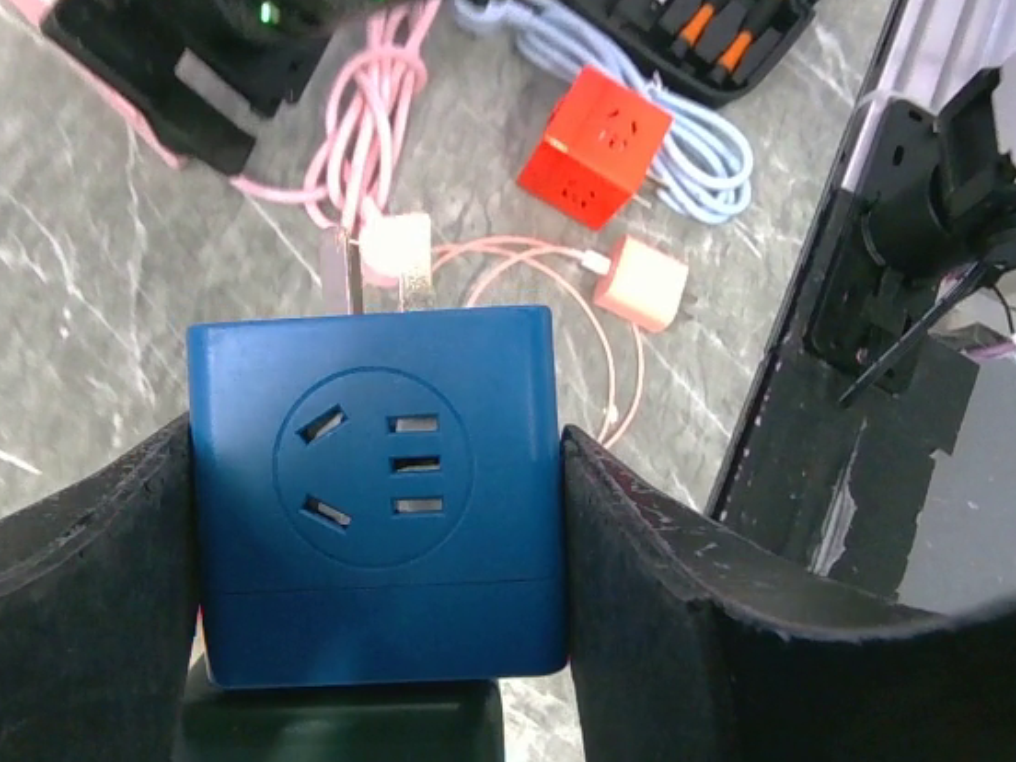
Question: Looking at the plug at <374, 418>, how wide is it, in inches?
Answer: roughly 2.2 in

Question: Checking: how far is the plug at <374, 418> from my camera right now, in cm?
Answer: roughly 12.1 cm

